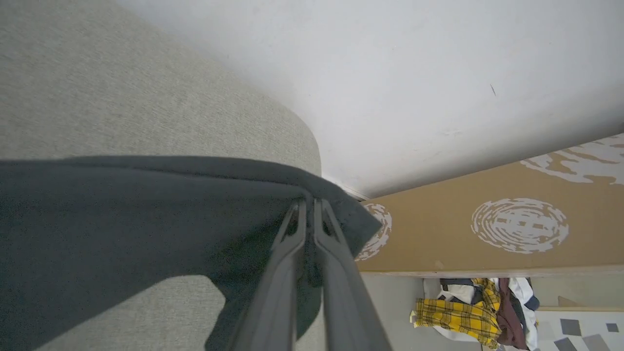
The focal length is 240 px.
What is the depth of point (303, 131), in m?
0.412
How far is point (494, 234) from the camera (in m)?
0.528
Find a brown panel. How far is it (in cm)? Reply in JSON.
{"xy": [438, 234], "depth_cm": 63.1}
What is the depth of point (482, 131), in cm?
55.0
